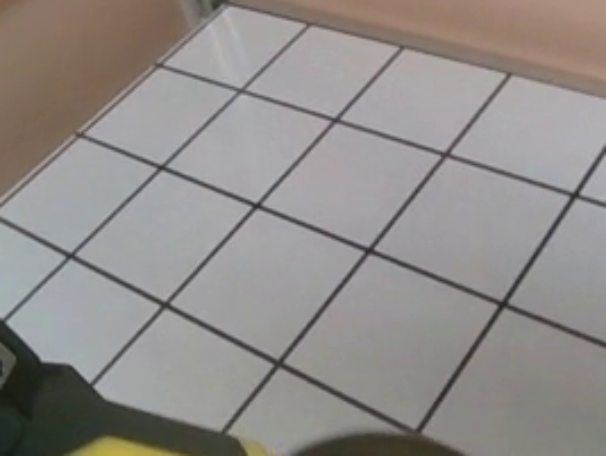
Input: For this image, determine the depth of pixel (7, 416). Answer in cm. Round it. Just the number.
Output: 16
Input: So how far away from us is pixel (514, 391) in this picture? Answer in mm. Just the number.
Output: 502
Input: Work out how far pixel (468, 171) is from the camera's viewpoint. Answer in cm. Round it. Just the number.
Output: 63
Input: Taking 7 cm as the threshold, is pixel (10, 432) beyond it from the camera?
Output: Yes.
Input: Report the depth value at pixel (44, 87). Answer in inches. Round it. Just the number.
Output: 32
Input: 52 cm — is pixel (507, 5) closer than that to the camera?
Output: No.
